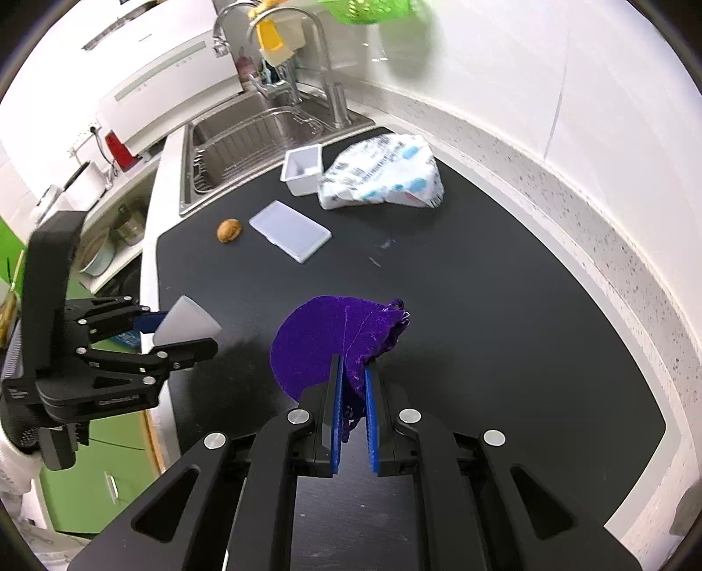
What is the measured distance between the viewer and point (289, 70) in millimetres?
506

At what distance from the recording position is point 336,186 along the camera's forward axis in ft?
0.88

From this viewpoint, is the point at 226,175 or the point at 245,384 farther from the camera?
the point at 226,175

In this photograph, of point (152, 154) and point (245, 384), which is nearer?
point (245, 384)

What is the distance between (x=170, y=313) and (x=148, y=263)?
26.1 cm

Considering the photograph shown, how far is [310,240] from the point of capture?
29.2cm

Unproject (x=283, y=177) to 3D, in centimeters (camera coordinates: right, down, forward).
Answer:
(-9.1, -15.7, 32.0)

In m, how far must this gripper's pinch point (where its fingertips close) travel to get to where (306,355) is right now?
0.03

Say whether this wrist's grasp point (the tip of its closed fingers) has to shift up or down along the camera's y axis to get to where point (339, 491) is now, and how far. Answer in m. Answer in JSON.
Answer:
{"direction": "down", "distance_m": 0.115}

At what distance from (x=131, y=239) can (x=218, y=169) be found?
939mm

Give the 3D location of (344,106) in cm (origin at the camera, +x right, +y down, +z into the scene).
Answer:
(-1.6, -36.5, 42.3)

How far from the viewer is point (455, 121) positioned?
12.75 inches

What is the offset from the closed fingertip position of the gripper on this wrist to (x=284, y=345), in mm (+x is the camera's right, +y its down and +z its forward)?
(-39, -10, 17)

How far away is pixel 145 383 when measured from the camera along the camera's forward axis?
119mm

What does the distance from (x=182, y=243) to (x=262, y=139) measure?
472 mm

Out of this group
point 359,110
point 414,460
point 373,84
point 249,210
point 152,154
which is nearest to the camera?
point 414,460

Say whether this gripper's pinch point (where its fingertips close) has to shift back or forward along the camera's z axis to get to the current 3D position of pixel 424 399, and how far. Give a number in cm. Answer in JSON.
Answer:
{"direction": "forward", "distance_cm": 7.1}

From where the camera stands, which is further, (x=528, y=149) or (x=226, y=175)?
(x=226, y=175)

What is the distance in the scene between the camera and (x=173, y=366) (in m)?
0.15

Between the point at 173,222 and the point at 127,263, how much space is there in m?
1.20

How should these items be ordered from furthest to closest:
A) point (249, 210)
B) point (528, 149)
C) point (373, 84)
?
point (373, 84) → point (249, 210) → point (528, 149)

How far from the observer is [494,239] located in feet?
0.88

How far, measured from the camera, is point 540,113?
20.0cm

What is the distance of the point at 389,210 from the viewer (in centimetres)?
30.9

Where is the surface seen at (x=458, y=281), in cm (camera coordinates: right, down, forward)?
(10.3, -1.6, 24.8)

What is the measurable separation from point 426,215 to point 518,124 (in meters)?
0.18

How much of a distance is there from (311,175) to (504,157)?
0.26 m
